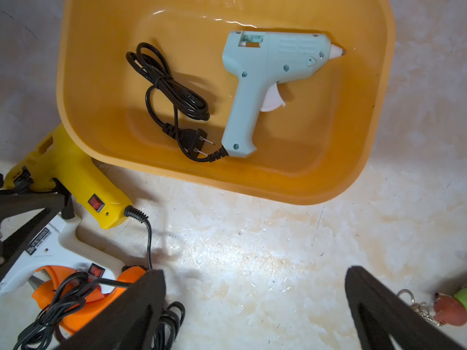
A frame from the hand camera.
Question: To move the view from the yellow glue gun at column 57, row 161 over to the pale teal glue gun at column 267, row 59, should the camera pan right or left?
Answer: right

Question: Spin the picture a full turn in its own plane. Which side of the yellow glue gun at column 57, row 161 is the pale teal glue gun at column 267, row 59 on then, left or right?
Answer: right

Question: Treating the picture as a map oriented with south at the top, which is further south: the pale teal glue gun at column 267, row 59 or the yellow glue gun at column 57, row 161?
Answer: the pale teal glue gun

